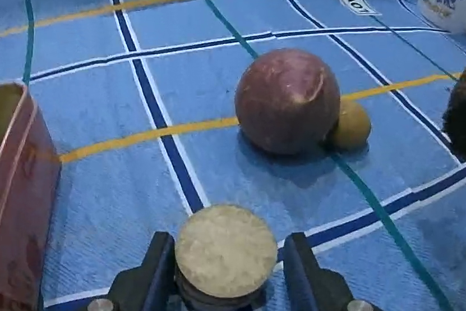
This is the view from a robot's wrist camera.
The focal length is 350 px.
> From this photo, how wide is the large purple fruit? Answer in a sentence.
It's about 4.8 cm across.
> please estimate depth for the large purple fruit
Answer in a sentence.
I'd estimate 14.1 cm.
